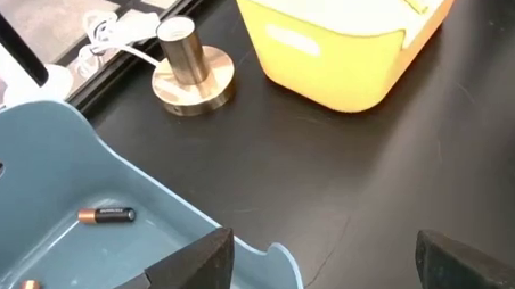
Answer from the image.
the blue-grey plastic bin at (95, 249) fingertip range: 32.1 cm.
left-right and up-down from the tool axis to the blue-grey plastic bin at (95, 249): 20.2 cm left and 12.5 cm down.
